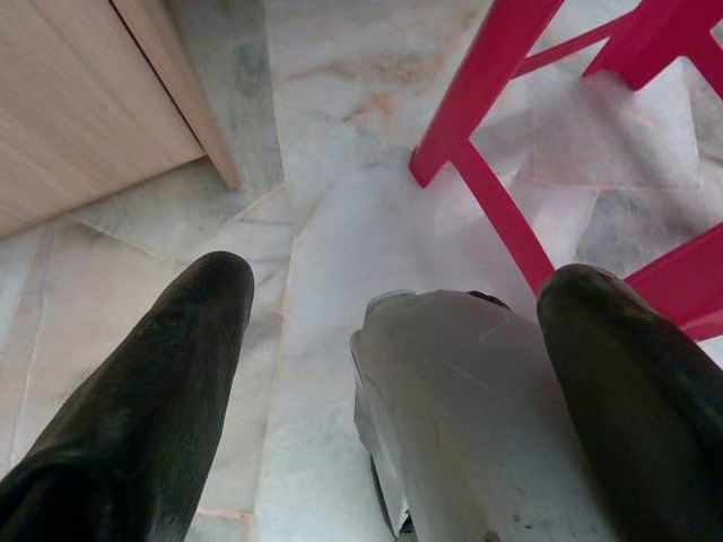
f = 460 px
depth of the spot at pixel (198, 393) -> 6.7 centimetres or so.
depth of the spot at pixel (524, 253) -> 45.8 centimetres or so.
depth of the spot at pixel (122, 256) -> 57.4 centimetres or so.
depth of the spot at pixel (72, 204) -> 48.0 centimetres or so.
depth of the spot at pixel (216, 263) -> 9.0 centimetres or so.
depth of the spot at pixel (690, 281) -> 30.4 centimetres or so.
